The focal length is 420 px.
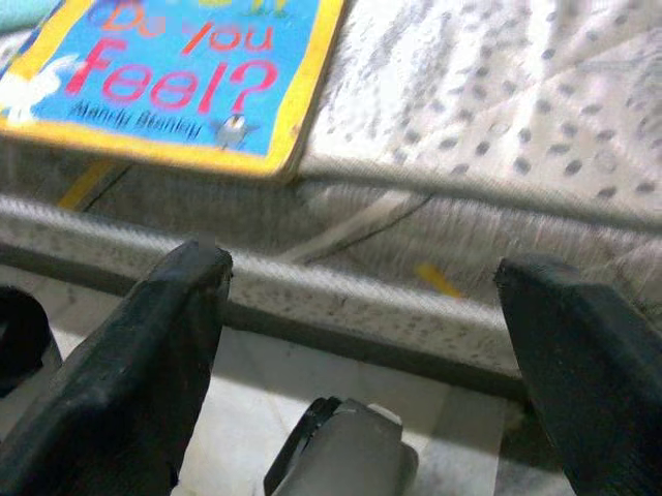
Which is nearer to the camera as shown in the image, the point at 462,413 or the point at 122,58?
the point at 122,58

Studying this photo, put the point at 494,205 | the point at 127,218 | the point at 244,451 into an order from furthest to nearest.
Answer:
1. the point at 244,451
2. the point at 127,218
3. the point at 494,205

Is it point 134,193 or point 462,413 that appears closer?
point 134,193

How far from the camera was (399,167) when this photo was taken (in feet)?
0.69

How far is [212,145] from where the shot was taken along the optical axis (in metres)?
0.21

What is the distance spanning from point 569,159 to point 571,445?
17.2 centimetres

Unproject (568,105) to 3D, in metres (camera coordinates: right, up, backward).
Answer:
(0.124, 0.074, -0.222)

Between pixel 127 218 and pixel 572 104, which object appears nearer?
pixel 572 104

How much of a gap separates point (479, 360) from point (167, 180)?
0.814 ft

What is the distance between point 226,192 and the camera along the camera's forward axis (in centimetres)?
22.8

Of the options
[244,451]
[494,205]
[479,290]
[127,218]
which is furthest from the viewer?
[244,451]

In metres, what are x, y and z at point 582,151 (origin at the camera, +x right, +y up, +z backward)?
(0.124, 0.048, -0.209)

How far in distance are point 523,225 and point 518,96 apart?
77mm

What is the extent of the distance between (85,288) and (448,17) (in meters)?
0.67

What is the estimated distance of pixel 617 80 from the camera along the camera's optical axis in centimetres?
22.7

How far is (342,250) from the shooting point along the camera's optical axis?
0.23 meters

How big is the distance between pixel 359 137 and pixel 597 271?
5.19 inches

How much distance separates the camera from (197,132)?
22.0 centimetres

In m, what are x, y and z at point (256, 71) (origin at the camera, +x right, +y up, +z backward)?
(-0.043, 0.099, -0.238)

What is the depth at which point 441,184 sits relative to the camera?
0.674 ft

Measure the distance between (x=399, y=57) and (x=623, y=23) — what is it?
5.13 inches

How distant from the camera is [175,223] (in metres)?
0.26

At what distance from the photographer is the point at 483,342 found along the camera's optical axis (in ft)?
0.90
